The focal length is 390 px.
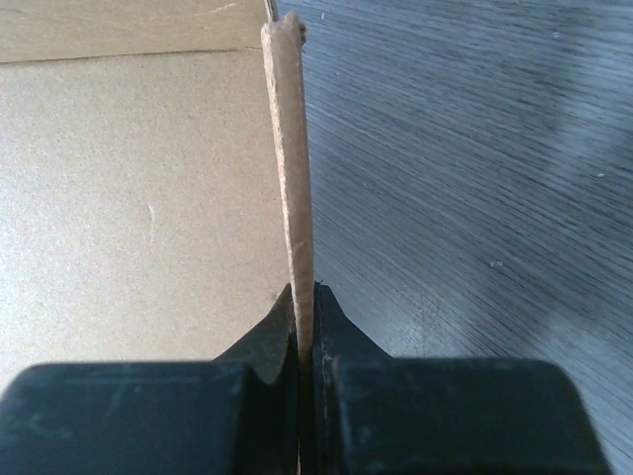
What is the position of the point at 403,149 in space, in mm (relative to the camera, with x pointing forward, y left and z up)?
(167, -40, 40)

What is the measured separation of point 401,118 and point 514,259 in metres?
0.07

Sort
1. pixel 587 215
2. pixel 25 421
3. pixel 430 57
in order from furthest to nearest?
pixel 430 57, pixel 587 215, pixel 25 421

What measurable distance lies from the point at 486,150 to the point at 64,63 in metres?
0.15

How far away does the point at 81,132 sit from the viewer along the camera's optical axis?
13.6cm

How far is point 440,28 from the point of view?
13.9 centimetres

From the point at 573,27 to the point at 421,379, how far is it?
0.12 m

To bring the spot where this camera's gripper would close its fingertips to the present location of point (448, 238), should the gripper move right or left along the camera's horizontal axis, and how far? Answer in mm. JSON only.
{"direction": "right", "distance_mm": 59}

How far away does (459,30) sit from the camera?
0.439 feet

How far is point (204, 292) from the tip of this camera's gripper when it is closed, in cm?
4.1

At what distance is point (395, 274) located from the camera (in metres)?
0.19

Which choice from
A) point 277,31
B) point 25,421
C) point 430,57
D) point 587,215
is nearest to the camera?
point 25,421

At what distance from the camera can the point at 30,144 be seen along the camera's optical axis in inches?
5.53

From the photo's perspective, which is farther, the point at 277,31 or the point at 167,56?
the point at 167,56

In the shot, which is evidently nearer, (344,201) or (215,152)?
(215,152)

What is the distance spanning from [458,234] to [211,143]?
101 mm

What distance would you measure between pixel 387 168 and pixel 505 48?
0.219 feet

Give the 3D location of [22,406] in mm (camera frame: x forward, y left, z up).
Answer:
(32, 24, -14)

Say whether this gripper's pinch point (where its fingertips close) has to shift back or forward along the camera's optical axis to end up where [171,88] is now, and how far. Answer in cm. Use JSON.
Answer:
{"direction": "back", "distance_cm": 2.0}

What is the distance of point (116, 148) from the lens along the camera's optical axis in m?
0.14

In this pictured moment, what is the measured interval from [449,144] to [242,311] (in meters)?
0.10

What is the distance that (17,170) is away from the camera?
0.14 m

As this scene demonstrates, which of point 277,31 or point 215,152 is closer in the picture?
point 277,31

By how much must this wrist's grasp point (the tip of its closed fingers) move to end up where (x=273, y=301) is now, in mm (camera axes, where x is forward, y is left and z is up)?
(4, 13, -5)

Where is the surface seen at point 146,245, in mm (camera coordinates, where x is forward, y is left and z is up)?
(149, 63, -1)

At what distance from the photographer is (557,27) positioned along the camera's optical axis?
0.11 m

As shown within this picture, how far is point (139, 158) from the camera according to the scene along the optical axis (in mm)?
137
